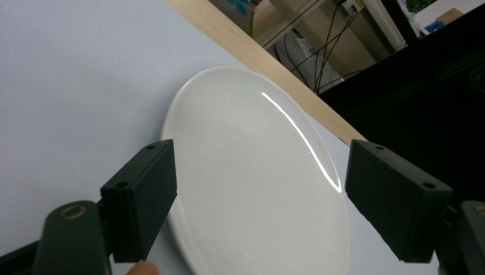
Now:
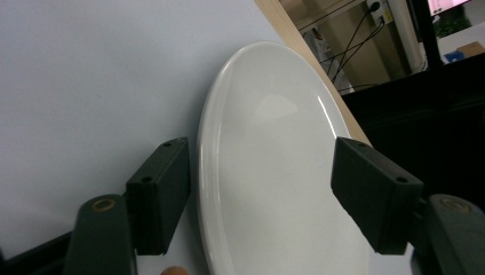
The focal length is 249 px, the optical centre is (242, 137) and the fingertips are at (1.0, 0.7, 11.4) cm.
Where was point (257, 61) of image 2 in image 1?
[213, 81]
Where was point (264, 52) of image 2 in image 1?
[219, 72]
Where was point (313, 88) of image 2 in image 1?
[277, 102]
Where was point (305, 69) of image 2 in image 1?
[266, 85]
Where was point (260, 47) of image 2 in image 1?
[215, 71]
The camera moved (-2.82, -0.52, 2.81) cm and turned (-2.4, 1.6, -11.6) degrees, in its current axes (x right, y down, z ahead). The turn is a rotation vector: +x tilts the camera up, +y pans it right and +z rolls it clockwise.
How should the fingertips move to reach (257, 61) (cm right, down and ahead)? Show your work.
Match in image 1: (213, 81)
Lens distortion: small
With the camera's turn undone = (213, 81) rotated by (2.4, -1.6, 11.6) degrees = (219, 64)
Disparity in x = 219 − 257 = -38 px
Pixels from centre = 219 − 242 = -23 px
Depth = (focal length × move right − pixels from centre × move ahead) / disparity = (249 × (-2.82) − (-23) × 2.81) / (-38) = (-702.18 − (-64.63)) / (-38) = -637.55 / (-38) = 16.8 cm
Right of the camera = (x − centre x) × depth / focal length = (257 − 242) × 16.8 / 249 = 1.0 cm
Down from the camera = (y − centre y) × depth / focal length = (61 − 137) × 16.8 / 249 = -5.1 cm
From the fingertips = (right, down, depth) − fingertips = (1.0, -5.1, 16.8) − (1.0, 0.7, 11.4) = (0.0, -5.8, 5.4) cm
Would closing now pinch that exact spot? no
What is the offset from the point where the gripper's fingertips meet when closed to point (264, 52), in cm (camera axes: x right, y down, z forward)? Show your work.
Match in image 1: (219, 72)
Lens distortion: small
With the camera's turn undone = (219, 72) rotated by (2.4, -1.6, 11.6) degrees = (227, 57)
Disparity in x = 227 − 264 = -37 px
Pixels from centre = 227 − 242 = -15 px
Depth = (focal length × move right − pixels from centre × move ahead) / disparity = (249 × (-2.82) − (-15) × 2.81) / (-37) = (-702.18 − (-42.15)) / (-37) = -660.03 / (-37) = 17.8 cm
Right of the camera = (x − centre x) × depth / focal length = (264 − 242) × 17.8 / 249 = 1.6 cm
Down from the camera = (y − centre y) × depth / focal length = (52 − 137) × 17.8 / 249 = -6.1 cm
From the fingertips = (right, down, depth) − fingertips = (1.6, -6.1, 17.8) − (1.0, 0.7, 11.4) = (0.6, -6.8, 6.4) cm
Would closing now pinch that exact spot? no
